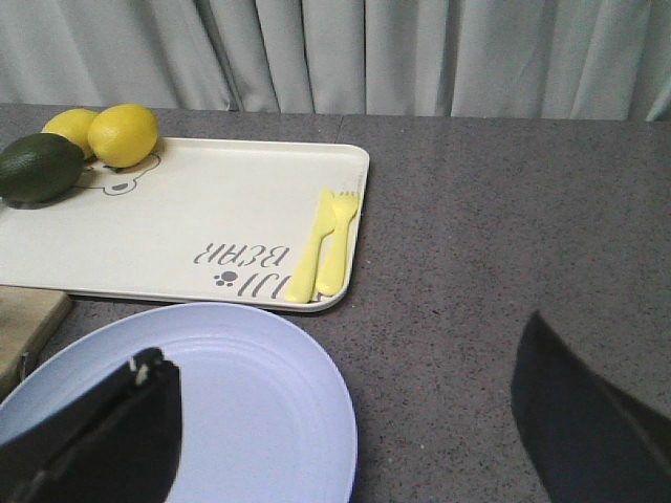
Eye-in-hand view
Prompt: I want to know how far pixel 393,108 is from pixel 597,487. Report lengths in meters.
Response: 0.639m

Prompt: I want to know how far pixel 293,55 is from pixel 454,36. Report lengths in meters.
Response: 0.199m

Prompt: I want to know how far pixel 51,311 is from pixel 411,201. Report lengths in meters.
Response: 0.339m

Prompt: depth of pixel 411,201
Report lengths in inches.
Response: 20.9in

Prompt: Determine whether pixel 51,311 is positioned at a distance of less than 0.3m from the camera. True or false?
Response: false

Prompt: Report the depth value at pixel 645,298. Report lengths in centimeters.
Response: 41.4cm

